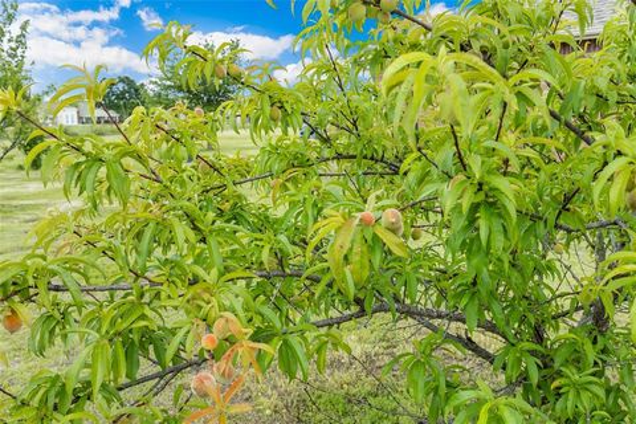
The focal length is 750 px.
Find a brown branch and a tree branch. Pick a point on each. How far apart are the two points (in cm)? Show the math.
Brown branch: pixel (408, 313), depth ≈ 298.3 cm
Tree branch: pixel (163, 372), depth ≈ 260.2 cm
Offset across the image ≈ 91.4 cm
Depth offset = 298.3 - 260.2 = 38.1 cm
Distance = √(offset across the image² + depth offset²) = √(91.4² + 38.1²) = 99.0 cm
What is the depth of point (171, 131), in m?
3.131
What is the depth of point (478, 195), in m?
2.197
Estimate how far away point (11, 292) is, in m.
2.390
